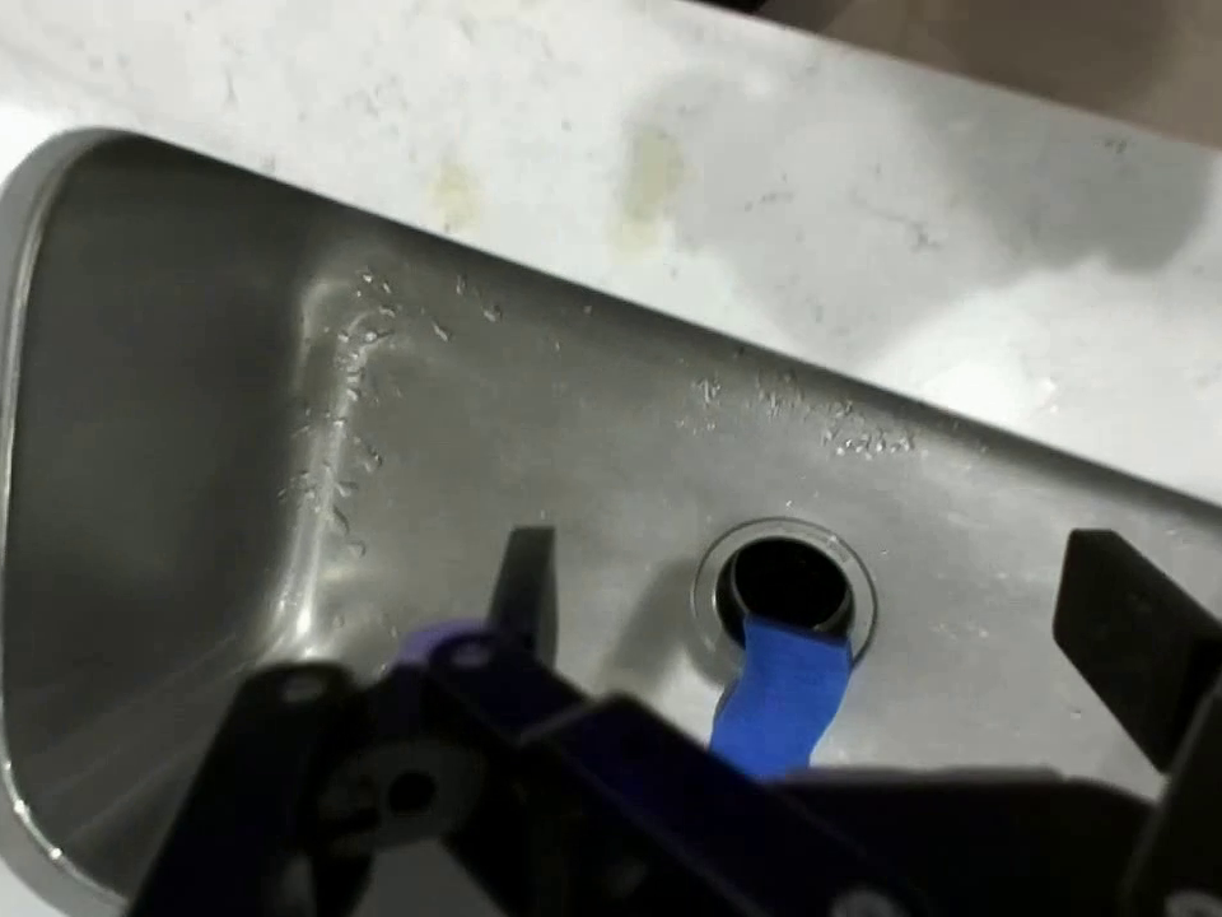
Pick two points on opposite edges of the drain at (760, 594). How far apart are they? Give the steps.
Actual span ≈ 11.3 cm
Opposite edges: (693, 601), (870, 583)
Apparent span = √((870 − 693)² + (601 − 583)²) = 178 px
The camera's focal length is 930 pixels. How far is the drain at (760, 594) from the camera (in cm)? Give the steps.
Depth = focal length × actual span ÷ apparent span = 930 × 11.3 ÷ 178 = 59.0 cm
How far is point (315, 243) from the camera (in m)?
0.55
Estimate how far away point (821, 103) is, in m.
0.29
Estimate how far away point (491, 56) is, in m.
0.31
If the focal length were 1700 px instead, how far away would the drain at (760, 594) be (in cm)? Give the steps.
Depth = focal length × actual span ÷ apparent span = 1700 × 11.3 ÷ 178 = 107.9 cm
